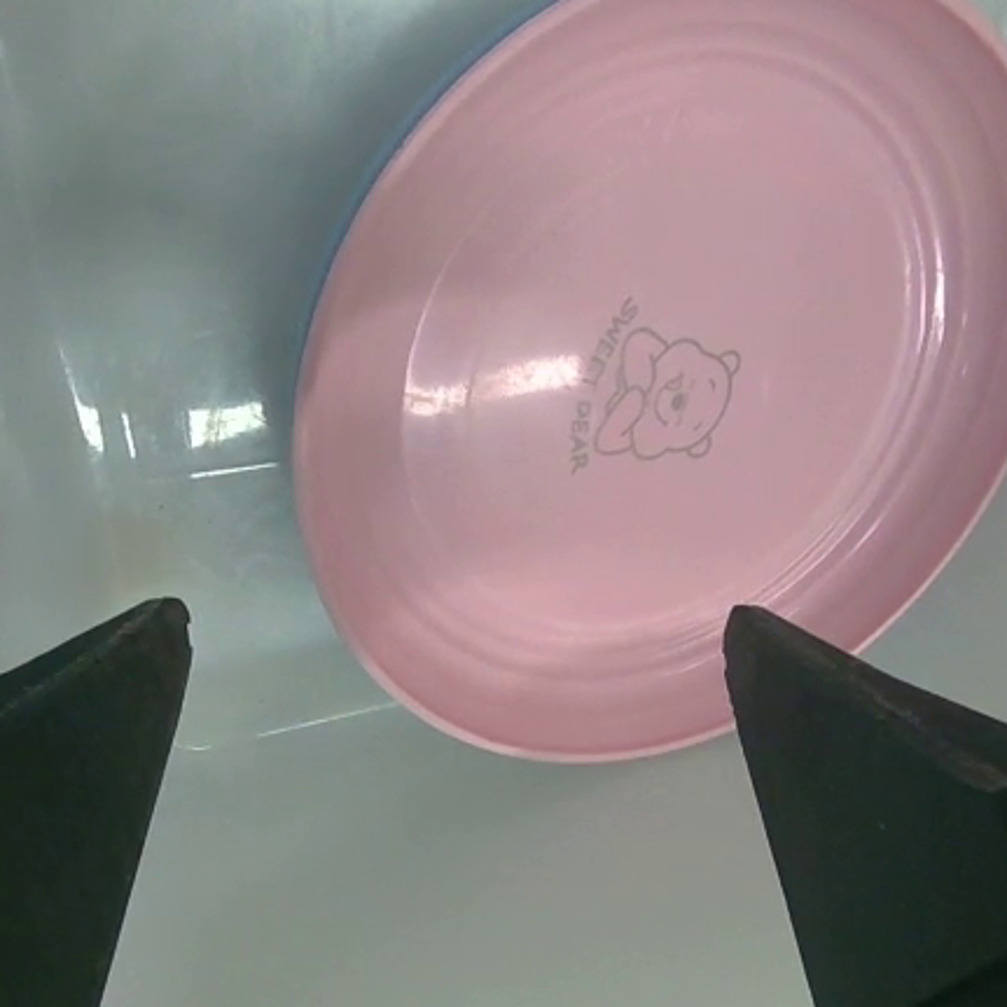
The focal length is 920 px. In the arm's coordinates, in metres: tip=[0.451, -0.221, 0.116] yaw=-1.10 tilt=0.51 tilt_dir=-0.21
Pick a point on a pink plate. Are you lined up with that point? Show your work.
Pink plate: pixel (685, 316)
Going straight down, the gripper lands at: (356, 457)
Error right in the image: about 0.085 m
Error up in the image: about 0.024 m
Image right, in the arm's axes = (cos(yaw), sin(yaw)) = (cos(-1.10), sin(-1.10)) = (0.454, -0.891)
Image up, in the arm's axes = (-sin(yaw), cos(yaw)) = (0.891, 0.454)
Move = error right * image right + error up * image up = 0.085 * (0.454, -0.891) + 0.024 * (0.891, 0.454) = (0.060, -0.065) m
Target = tip + move = (0.451, -0.221) + (0.060, -0.065) = (0.511, -0.286) m
Length of the move = sqrt(0.060^2 + (-0.065)^2) = 0.088 m
Lined up (within 0.02 m)? 0.088 >= 0.02, so no
